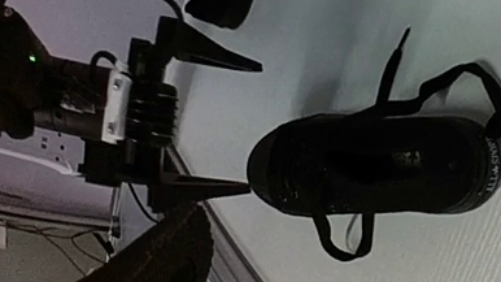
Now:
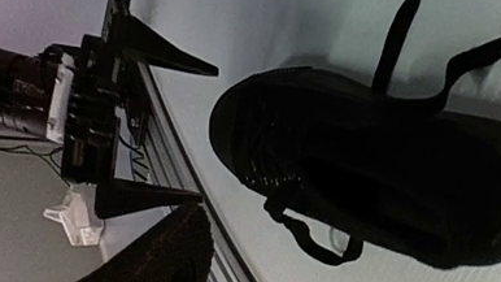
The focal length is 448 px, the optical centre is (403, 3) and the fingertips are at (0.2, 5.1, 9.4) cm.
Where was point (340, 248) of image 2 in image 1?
[354, 248]
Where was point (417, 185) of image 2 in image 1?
[404, 158]
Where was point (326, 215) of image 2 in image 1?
[344, 195]
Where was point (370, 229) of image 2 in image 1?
[378, 192]
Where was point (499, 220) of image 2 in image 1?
[459, 172]
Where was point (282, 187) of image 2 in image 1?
[310, 191]
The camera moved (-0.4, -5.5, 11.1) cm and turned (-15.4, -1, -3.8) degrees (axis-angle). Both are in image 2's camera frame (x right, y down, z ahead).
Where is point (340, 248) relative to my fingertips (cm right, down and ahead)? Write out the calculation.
In image 1: (354, 248)
Lens distortion: noticeable, but triangulation still works here
Without the rotation = (354, 248) rotated by (15.4, 1, 3.8) degrees = (356, 105)
Parallax in y = 105 - 248 = -143 px
Pixels from centre = 105 - 3 = 102 px
Depth = (focal length * move down - pixels from centre * move ahead) / parallax = (448 * (-5.5) - 102 * 11.1) / (-143) = (-2464 - 1132.2) / (-143) = -3596.2 / (-143) = 25.1 cm
Right of the camera ≈ -3.9 cm
Down from the camera ≈ 15.4 cm
From the fingertips = (right, down, depth) - fingertips = (-3.9, 15.4, 25.1) - (0.2, 5.1, 9.4) = (-4.1, 10.3, 15.7) cm
Between the fingers? no
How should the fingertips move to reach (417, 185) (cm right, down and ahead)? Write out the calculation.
In image 1: (404, 158)
Lens distortion: noticeable, but triangulation still works here
Without the rotation = (404, 158) rotated by (15.4, 1, 3.8) degrees = (406, 32)
Parallax in y = 32 - 185 = -153 px
Pixels from centre = 32 - 3 = 29 px
Depth = (focal length * move down - pixels from centre * move ahead) / parallax = (448 * (-5.5) - 29 * 11.1) / (-153) = (-2464 - 321.9) / (-153) = -2785.9 / (-153) = 18.2 cm
Right of the camera ≈ 0.6 cm
Down from the camera ≈ 7.8 cm
From the fingertips = (right, down, depth) - fingertips = (0.6, 7.8, 18.2) - (0.2, 5.1, 9.4) = (0.4, 2.7, 8.8) cm
Between the fingers? no
